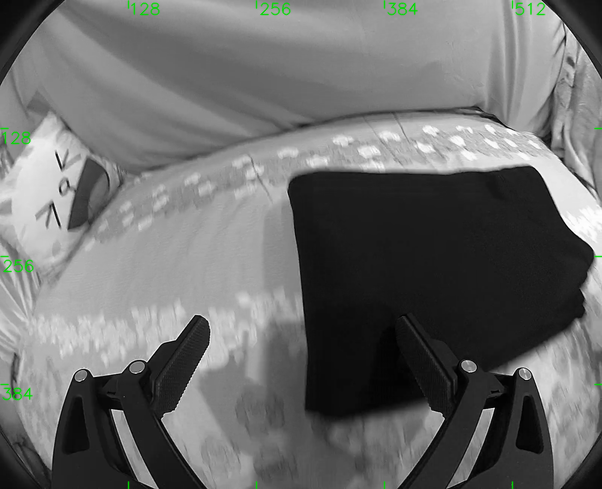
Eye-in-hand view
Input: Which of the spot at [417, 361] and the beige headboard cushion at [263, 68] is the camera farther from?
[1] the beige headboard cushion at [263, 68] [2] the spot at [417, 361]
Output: [1] the beige headboard cushion at [263, 68]
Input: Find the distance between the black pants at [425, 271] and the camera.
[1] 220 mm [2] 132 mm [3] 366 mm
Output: [2] 132 mm
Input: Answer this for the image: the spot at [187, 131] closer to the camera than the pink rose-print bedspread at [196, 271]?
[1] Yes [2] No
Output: [2] No
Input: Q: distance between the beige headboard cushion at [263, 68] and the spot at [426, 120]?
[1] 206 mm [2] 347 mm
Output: [2] 347 mm
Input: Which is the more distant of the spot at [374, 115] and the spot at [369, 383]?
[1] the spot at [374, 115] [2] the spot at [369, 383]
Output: [1] the spot at [374, 115]
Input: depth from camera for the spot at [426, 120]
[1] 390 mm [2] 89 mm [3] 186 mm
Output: [1] 390 mm
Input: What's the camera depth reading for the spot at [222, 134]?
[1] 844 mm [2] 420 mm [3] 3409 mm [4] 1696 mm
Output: [2] 420 mm
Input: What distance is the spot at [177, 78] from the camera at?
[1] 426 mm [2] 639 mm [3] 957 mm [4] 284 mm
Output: [4] 284 mm
